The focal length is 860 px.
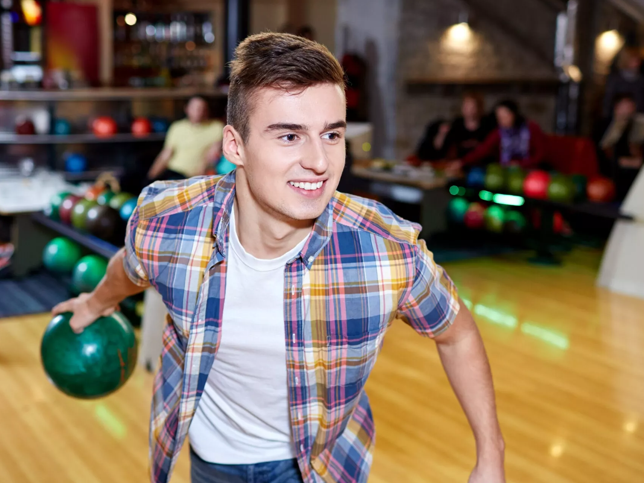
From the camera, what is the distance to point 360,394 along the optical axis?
1.74 metres

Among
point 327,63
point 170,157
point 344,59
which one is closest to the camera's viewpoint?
point 327,63

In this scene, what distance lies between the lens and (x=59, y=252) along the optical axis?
16.4 feet

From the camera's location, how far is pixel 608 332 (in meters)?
4.82

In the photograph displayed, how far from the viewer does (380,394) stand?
3.89m

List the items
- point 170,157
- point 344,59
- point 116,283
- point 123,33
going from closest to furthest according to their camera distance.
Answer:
1. point 116,283
2. point 170,157
3. point 344,59
4. point 123,33

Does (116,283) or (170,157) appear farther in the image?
(170,157)

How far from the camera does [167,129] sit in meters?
9.22

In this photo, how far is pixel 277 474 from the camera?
67.1 inches

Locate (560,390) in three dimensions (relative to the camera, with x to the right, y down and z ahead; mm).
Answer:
(1087, 681, 3962)

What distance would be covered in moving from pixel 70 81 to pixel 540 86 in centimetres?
618

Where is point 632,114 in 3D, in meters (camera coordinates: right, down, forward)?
(2.77, -1.13, 7.78)

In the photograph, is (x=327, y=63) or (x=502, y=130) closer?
(x=327, y=63)

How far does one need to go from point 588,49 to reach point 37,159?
7722 mm

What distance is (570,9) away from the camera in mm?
11735

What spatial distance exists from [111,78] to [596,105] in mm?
6997

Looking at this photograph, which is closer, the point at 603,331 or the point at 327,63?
the point at 327,63

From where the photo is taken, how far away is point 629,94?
8475 mm

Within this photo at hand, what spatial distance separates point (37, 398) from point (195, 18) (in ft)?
32.2

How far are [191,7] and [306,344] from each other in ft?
40.8

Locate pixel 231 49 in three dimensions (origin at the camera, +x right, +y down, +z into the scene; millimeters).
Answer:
(-950, -2000, 9006)

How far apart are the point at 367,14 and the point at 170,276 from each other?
9205mm

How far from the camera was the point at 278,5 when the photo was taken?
43.5ft
